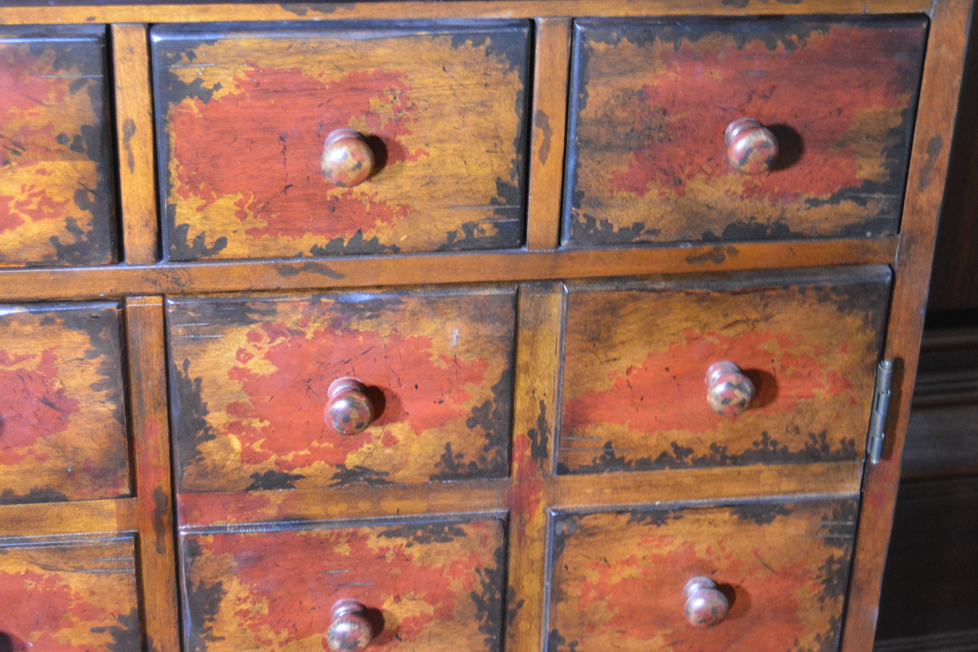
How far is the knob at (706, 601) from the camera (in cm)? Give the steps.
Opposite edges: (705, 576), (705, 627)
True size ≈ 3.3 cm
Size in pixels = 627 − 576 = 51 px
Focal length ≈ 1810 px
Distance from the camera = focal length × true size ÷ size in pixels = 1810 × 3.3 ÷ 51 = 117.1 cm
